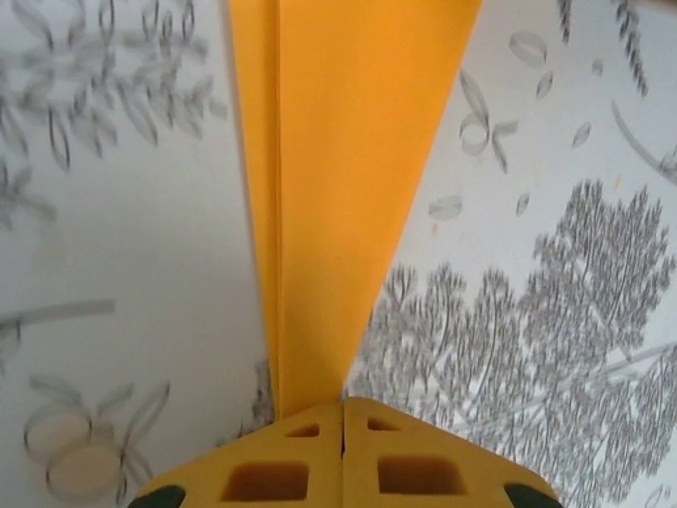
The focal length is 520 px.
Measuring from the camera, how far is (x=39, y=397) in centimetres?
7.2

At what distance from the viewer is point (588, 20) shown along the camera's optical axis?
0.105m

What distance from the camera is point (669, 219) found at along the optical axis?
0.425ft

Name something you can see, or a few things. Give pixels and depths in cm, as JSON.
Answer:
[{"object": "flower-print cloth", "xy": [574, 314], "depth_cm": 12.0}, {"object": "orange paper", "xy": [358, 144], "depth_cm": 8.5}]

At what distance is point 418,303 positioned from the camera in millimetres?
99

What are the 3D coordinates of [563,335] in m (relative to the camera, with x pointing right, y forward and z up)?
(0.052, 0.119, -0.019)

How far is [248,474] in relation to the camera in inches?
2.85

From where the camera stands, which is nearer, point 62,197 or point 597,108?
point 62,197

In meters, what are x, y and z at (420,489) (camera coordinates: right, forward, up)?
(0.012, 0.074, -0.033)

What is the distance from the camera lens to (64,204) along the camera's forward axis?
69mm

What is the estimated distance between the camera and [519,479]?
0.065 metres

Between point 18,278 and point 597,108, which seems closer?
point 18,278

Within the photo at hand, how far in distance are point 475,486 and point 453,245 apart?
0.048 meters

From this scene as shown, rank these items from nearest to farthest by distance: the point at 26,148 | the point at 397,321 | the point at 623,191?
the point at 26,148, the point at 397,321, the point at 623,191

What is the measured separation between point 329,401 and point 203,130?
51 millimetres

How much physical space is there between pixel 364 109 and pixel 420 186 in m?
0.019

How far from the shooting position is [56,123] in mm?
67
